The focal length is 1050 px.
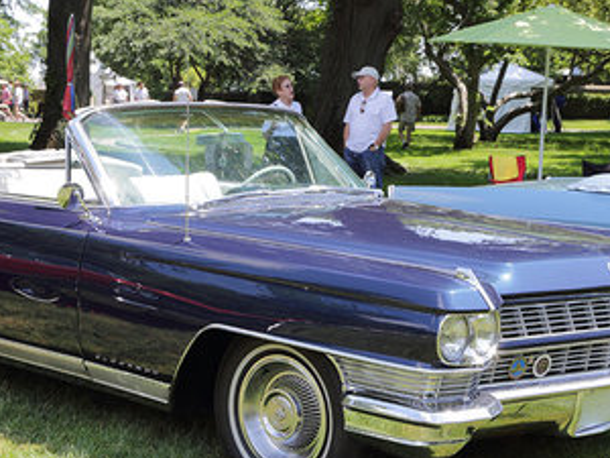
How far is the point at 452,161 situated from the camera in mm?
20862

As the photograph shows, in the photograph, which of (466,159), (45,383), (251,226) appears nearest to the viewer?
(251,226)

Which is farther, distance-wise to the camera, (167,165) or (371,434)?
(167,165)

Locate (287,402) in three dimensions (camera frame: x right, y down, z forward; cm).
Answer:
(-6, 63, 377)

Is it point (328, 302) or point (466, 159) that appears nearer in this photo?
point (328, 302)

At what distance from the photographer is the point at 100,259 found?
13.5 ft

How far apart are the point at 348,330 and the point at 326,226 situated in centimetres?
79

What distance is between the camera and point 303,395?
3.74m

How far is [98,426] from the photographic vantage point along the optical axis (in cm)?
449

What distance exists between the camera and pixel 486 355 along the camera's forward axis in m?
3.36

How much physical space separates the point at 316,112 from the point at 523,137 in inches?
708

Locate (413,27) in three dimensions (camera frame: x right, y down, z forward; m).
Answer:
(2.36, -4.39, 23.17)

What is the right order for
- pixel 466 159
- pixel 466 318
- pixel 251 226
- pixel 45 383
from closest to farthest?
pixel 466 318, pixel 251 226, pixel 45 383, pixel 466 159

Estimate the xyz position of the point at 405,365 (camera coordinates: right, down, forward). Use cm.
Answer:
(32, 43, 332)

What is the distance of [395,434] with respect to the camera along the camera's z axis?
335 centimetres

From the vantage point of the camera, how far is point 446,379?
3314 millimetres

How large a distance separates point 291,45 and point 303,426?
3869 centimetres

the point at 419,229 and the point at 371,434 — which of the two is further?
the point at 419,229

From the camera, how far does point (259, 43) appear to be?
38.0 metres

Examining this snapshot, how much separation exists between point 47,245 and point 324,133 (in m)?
9.39

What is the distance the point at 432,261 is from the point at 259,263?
61 cm

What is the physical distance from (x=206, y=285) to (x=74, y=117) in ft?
4.32

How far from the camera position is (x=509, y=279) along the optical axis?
3525 millimetres
